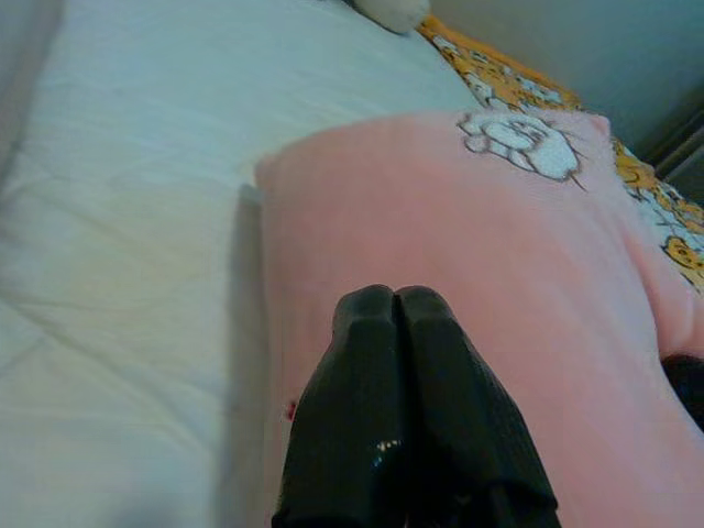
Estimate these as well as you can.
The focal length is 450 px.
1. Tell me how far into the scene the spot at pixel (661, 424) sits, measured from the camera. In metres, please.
Roughly 0.174m.
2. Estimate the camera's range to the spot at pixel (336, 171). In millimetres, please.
Roughly 283mm.
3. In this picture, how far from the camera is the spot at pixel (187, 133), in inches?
I'd estimate 16.5in.
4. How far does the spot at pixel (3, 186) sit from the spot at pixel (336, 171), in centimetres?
Best guess: 21.6cm.
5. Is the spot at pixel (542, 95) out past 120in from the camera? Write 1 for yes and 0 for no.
0
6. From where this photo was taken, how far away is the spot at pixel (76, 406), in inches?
Somewhere near 8.9in.
